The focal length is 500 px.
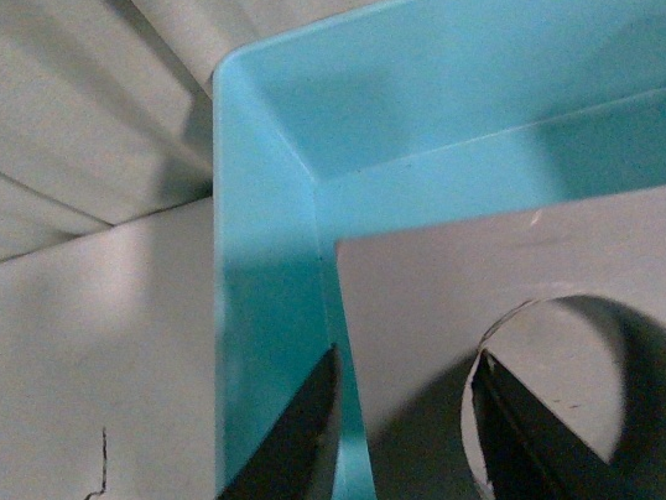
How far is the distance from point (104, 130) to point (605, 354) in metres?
0.233

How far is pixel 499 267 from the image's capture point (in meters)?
0.103

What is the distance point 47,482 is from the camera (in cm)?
27.2

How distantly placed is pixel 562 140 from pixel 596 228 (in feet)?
0.584

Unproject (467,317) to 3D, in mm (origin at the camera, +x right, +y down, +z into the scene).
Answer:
(28, 14, 102)

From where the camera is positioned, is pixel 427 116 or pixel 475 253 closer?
pixel 475 253

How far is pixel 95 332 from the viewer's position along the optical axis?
0.989ft

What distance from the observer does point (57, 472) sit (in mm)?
273

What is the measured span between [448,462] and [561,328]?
0.037 m

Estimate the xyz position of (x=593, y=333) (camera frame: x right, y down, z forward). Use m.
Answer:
(0.056, 0.018, 0.103)

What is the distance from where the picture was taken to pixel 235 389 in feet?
0.512

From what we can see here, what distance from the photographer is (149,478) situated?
10.09 inches

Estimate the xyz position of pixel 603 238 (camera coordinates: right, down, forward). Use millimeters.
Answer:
(56, -2, 100)

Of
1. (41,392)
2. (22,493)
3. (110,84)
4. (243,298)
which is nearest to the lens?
(243,298)

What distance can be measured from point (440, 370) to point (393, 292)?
19 millimetres

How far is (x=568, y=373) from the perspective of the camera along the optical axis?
0.338ft

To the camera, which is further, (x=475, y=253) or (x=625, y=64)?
(x=625, y=64)

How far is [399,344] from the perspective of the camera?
0.336ft

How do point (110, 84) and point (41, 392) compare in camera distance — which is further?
point (41, 392)

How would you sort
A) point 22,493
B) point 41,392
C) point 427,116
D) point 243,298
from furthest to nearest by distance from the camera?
point 41,392 > point 22,493 > point 427,116 > point 243,298

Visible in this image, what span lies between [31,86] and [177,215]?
120 mm

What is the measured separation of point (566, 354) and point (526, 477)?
0.122 feet

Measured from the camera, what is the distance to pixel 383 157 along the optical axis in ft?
0.898
